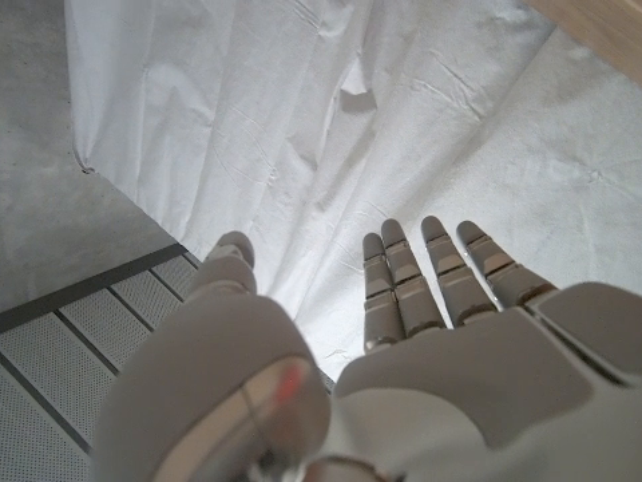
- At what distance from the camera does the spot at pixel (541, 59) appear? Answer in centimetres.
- It's about 43.8 cm away.
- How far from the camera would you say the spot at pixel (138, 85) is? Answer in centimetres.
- Roughly 85.5 cm from the viewpoint.
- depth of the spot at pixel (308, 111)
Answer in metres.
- Estimated at 0.659 m.
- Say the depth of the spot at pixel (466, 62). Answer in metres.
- Estimated at 0.499 m.
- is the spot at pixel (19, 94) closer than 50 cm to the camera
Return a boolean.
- False
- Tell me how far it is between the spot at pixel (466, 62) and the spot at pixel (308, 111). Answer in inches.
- Just about 12.6 in.
